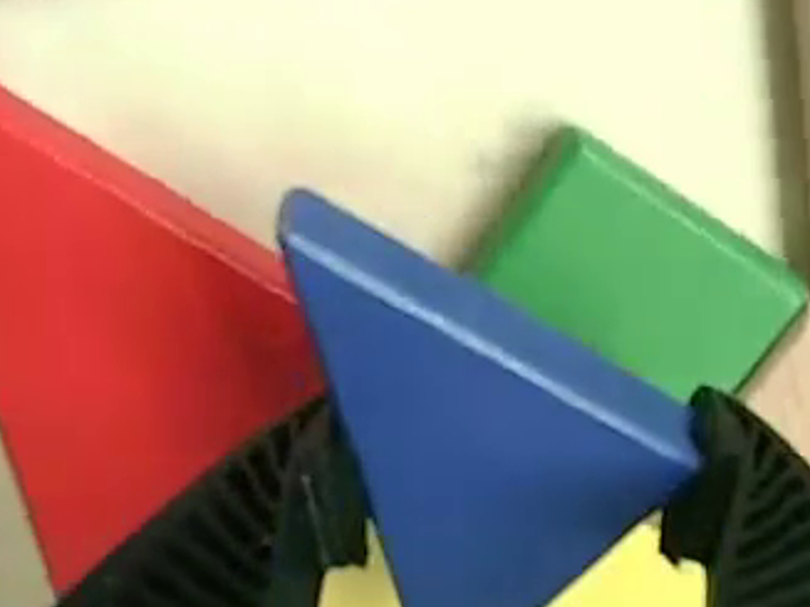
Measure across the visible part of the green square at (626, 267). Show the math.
Actual size ≈ 3.8 cm
Endpoints: (512, 193), (767, 360)
Size in the image = sqrt((767 - 512)^2 + (360 - 193)^2) = 305 px
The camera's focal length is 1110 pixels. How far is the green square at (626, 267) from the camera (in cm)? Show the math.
Distance = focal length * actual size / size in the image = 1110 * 3.8 / 305 = 13.8 cm
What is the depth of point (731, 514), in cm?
10.1
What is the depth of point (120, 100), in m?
0.128
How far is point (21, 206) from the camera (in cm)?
12.4
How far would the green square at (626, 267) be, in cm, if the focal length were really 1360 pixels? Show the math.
Distance = focal length * actual size / size in the image = 1360 * 3.8 / 305 = 16.9 cm
